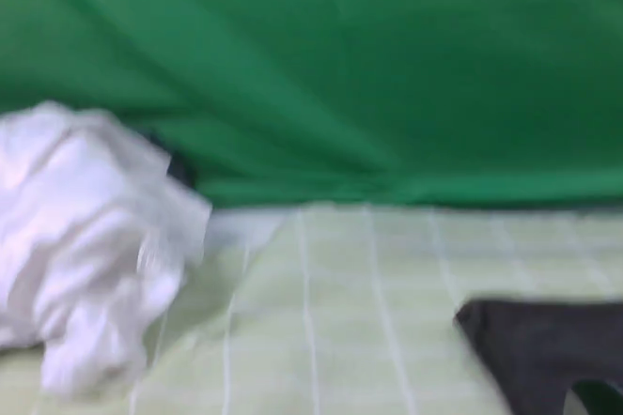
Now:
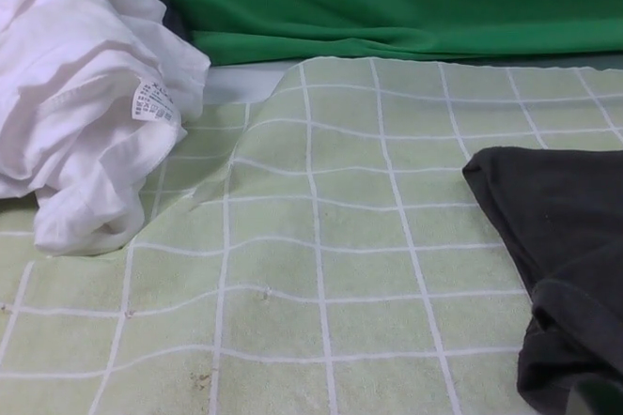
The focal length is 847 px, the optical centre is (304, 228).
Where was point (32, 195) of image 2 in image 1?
[40, 344]
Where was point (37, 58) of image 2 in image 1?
[48, 216]
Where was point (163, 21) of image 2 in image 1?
[167, 173]
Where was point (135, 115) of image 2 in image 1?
[140, 267]
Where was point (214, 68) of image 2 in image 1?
[215, 214]
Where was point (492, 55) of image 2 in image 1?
[479, 204]
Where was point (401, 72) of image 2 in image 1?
[393, 221]
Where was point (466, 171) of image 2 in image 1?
[457, 319]
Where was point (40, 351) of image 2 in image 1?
out of view
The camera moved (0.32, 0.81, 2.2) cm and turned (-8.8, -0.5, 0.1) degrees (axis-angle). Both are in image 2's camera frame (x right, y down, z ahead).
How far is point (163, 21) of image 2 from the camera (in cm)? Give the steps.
Match in image 1: (167, 173)
Lens distortion: small
Without the rotation = (167, 173) rotated by (8.8, 0.5, -0.1) degrees = (171, 40)
Parallax in y = 40 - 21 = 19 px
Pixels from centre = 40 - 228 = -188 px
Depth = (focal length * move down - pixels from centre * move ahead) / parallax = (847 * 0.81 - (-188) * 2.2) / 19 = (686.07 - (-413.6)) / 19 = 1099.67 / 19 = 57.9 cm
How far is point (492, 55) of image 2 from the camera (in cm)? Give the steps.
Match in image 1: (479, 204)
Lens distortion: small
Without the rotation = (479, 204) rotated by (8.8, 0.5, -0.1) degrees = (490, 72)
Parallax in y = 72 - 55 = 17 px
Pixels from centre = 72 - 228 = -156 px
Depth = (focal length * move down - pixels from centre * move ahead) / parallax = (847 * 0.81 - (-156) * 2.2) / 17 = (686.07 - (-343.2)) / 17 = 1029.27 / 17 = 60.5 cm
